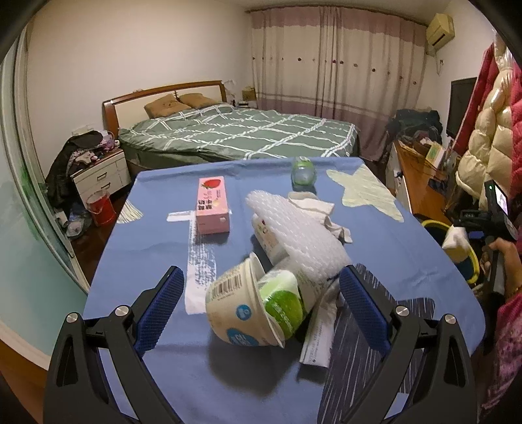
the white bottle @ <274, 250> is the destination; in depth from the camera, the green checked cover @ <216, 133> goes closer
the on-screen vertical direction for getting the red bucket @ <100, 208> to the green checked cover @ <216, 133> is up
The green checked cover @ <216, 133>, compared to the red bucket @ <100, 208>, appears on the right side in the image.
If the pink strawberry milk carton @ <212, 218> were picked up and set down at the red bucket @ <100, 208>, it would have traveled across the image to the left.
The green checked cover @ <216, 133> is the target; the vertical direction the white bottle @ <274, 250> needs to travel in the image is up.
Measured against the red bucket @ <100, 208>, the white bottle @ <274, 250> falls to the right in the image.
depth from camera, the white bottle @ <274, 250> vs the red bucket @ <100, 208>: closer
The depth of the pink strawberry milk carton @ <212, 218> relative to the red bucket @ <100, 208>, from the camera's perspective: closer.
